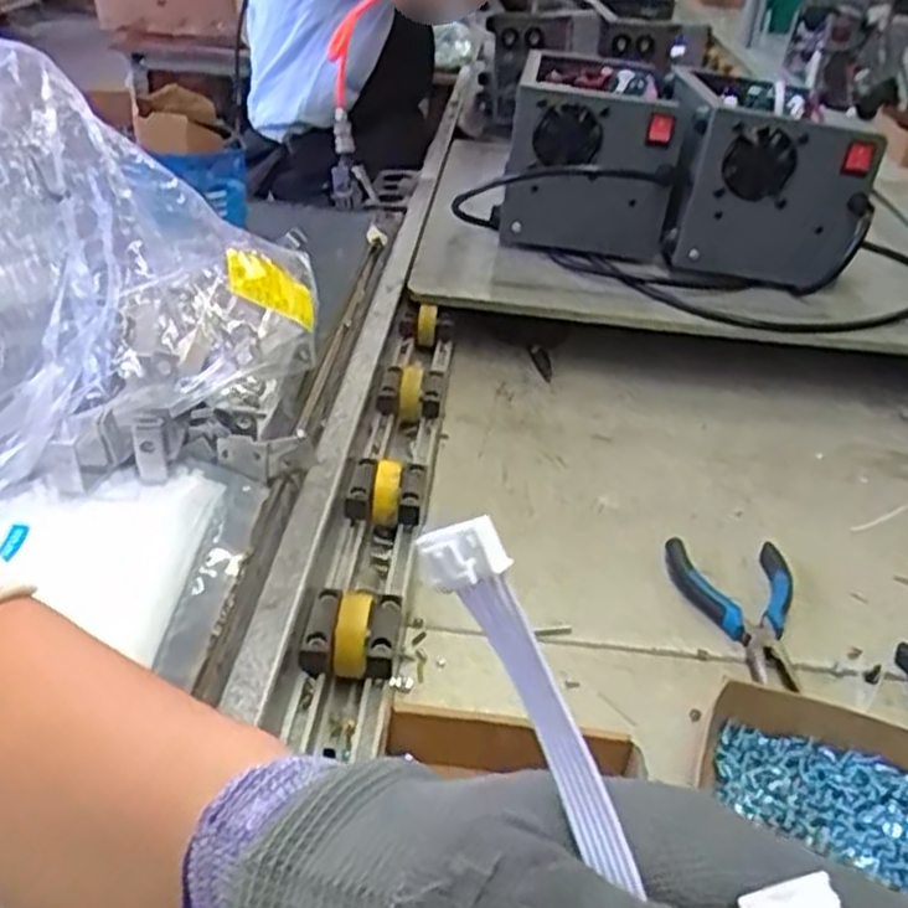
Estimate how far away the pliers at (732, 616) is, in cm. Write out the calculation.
Edges: (766, 541), (765, 683)
Real span across the line of sight ≈ 9.9 cm
Span in the image = √((766 − 765)² + (683 − 541)²) = 142 px
Focal length ≈ 930 px
Distance = focal length × real span / span in the image = 930 × 9.9 / 142 = 64.8 cm
